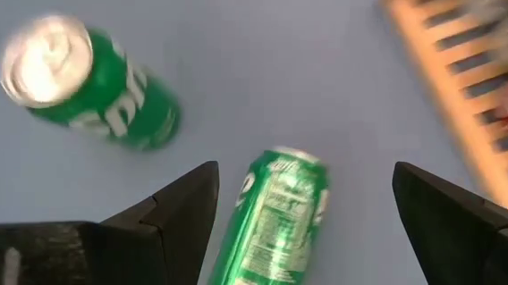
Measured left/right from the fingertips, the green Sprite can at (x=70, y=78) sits 13.3 centimetres to the left.
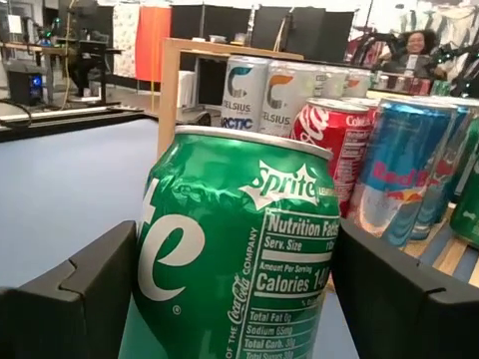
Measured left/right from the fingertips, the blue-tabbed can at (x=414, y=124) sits 14.8 centimetres to the right.
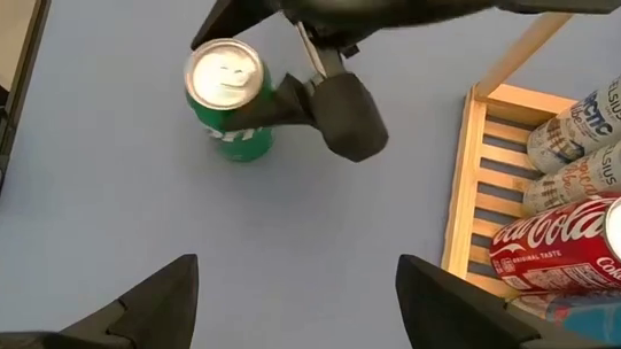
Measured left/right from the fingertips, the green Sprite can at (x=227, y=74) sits 3.6 centimetres to the left.
